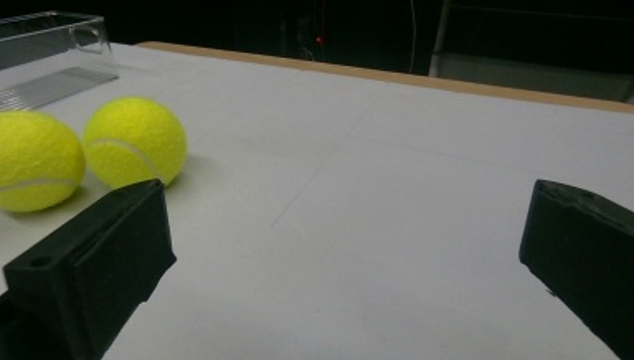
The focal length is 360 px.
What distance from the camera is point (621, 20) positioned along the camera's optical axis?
1169 millimetres

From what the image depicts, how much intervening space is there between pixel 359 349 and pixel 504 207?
0.495ft

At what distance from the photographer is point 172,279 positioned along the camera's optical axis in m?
0.195

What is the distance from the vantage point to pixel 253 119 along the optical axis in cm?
35.6

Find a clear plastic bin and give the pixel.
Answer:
(35, 40)

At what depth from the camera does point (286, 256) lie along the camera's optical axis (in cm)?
20.9

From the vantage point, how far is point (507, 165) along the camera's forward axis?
291 millimetres

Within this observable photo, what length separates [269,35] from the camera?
1413 mm

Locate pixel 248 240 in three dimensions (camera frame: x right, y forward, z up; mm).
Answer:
(-42, 221, -37)

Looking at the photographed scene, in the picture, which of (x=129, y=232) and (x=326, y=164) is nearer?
(x=129, y=232)

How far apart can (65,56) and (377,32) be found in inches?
48.98

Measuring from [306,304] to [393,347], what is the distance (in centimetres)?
4.7

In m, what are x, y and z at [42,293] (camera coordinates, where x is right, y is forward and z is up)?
(-0.043, 0.055, -0.018)

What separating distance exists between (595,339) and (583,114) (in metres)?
0.284

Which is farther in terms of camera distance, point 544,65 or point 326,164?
point 544,65

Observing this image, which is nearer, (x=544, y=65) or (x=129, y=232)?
(x=129, y=232)

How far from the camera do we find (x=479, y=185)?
268 millimetres

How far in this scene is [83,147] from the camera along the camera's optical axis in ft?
0.766
